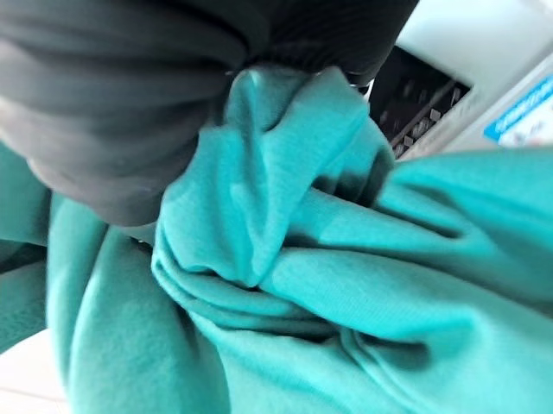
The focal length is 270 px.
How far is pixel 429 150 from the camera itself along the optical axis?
22.7 centimetres

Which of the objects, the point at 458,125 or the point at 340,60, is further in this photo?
the point at 458,125

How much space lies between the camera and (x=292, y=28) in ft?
0.221

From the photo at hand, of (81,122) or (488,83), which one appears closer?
(81,122)

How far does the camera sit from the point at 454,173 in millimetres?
76

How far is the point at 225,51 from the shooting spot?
64mm

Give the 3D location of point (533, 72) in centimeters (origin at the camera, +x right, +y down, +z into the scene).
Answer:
(17.9, -9.7, 17.6)

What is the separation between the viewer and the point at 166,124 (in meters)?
0.073

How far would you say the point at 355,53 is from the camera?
75 mm

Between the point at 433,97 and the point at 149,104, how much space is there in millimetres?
216

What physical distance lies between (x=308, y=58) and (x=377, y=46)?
0.76 inches

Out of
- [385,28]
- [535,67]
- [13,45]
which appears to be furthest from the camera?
[535,67]

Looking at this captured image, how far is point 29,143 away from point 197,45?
4.8cm

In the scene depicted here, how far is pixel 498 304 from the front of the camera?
70 millimetres

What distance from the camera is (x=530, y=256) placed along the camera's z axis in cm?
7.2

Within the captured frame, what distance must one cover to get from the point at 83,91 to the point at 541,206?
10.9cm

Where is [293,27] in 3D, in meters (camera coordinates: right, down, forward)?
(0.007, -0.047, 0.067)

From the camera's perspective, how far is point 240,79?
0.251 feet

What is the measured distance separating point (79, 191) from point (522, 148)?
126 millimetres

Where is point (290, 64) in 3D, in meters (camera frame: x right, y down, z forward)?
(0.008, -0.042, 0.075)

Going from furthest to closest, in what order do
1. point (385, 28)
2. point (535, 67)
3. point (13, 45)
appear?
point (535, 67) > point (385, 28) > point (13, 45)

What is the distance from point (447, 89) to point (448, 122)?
27 millimetres

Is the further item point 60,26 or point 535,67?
point 535,67
